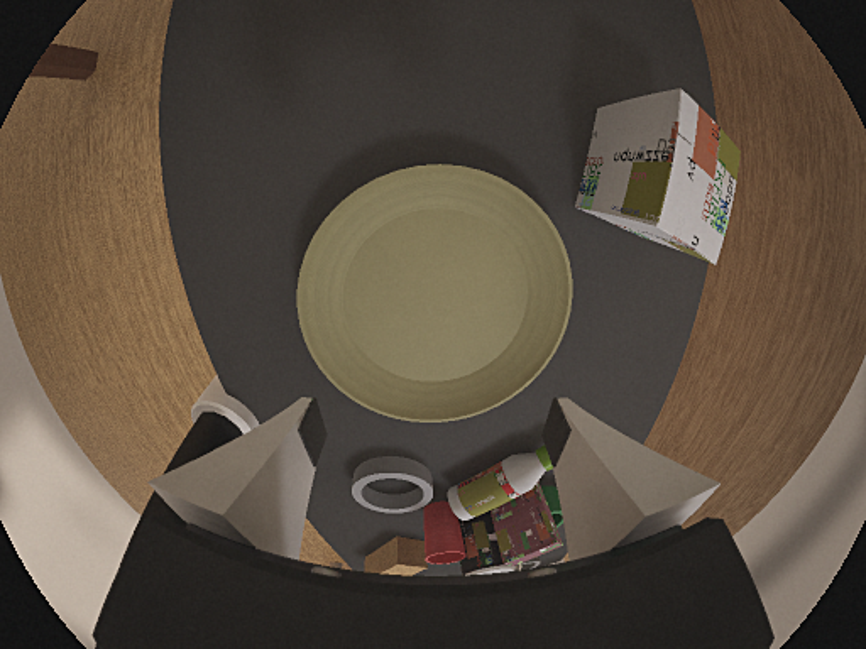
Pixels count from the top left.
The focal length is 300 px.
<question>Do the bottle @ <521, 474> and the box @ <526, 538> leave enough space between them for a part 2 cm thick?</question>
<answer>Yes.</answer>
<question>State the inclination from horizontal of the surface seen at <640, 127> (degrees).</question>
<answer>Approximately 90 degrees.</answer>
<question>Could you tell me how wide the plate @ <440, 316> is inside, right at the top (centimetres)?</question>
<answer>Approximately 20 cm.</answer>
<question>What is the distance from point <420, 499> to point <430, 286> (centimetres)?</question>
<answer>Approximately 27 cm.</answer>
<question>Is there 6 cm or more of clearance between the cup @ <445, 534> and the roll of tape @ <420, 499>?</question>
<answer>No.</answer>
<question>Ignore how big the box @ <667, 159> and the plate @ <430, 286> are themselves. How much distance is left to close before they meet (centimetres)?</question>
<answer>Approximately 3 cm.</answer>
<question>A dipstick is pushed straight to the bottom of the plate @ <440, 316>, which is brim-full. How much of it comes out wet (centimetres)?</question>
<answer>Approximately 2 cm.</answer>
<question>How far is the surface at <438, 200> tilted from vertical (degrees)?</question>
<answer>Approximately 57 degrees.</answer>
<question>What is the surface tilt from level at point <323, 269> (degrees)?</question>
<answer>Approximately 39 degrees.</answer>
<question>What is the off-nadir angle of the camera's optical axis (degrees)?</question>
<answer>Approximately 27 degrees.</answer>
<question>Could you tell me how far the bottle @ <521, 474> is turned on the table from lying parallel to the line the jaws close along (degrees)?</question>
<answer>Approximately 39 degrees.</answer>
